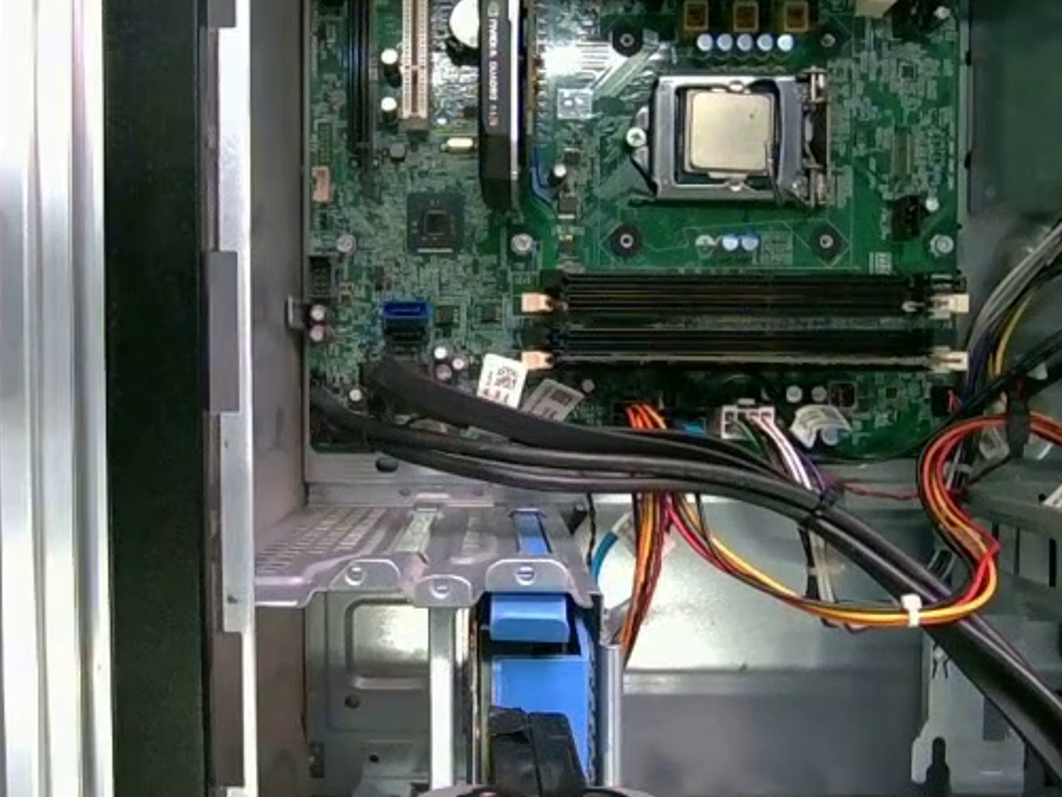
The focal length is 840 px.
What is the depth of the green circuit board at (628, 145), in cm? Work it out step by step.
Physical span ≈ 24.3 cm
Edges: (308, 145), (959, 145)
Span in the image = 959 − 308 = 651 px
Distance = focal length × physical span / span in the image = 840 × 24.3 / 651 = 31.4 cm
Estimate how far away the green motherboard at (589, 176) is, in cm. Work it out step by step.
Physical span ≈ 24.4 cm
Edges: (306, 176), (959, 176)
Span in the image = 959 − 306 = 653 px
Distance = focal length × physical span / span in the image = 840 × 24.4 / 653 = 31.4 cm
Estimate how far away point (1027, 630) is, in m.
0.324
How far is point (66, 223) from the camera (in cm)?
33.3
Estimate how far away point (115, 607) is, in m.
0.162
